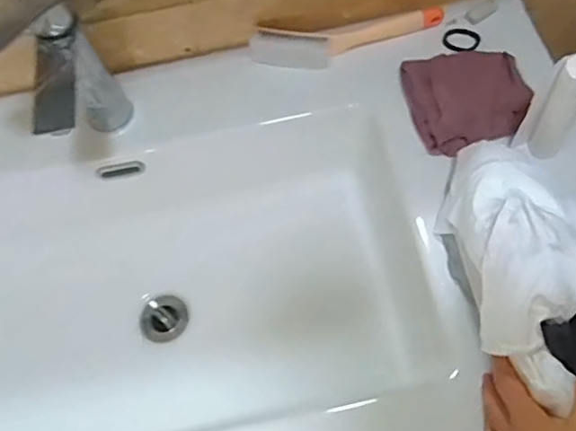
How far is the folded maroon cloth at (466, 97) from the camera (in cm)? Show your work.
Opposite edges: (403, 95), (532, 95)
Actual size parallel to the image plane ≈ 14.6 cm
Apparent size = 532 − 403 = 129 px
Focal length ≈ 590 px
Depth = focal length × actual size / apparent size = 590 × 14.6 / 129 = 66.8 cm
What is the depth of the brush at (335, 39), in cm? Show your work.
Opposite edges: (248, 46), (441, 24)
Actual size parallel to the image plane ≈ 23.0 cm
Apparent size = √((441 − 248)² + (46 − 24)²) = 194 px
Depth = focal length × actual size / apparent size = 590 × 23.0 / 194 = 69.9 cm
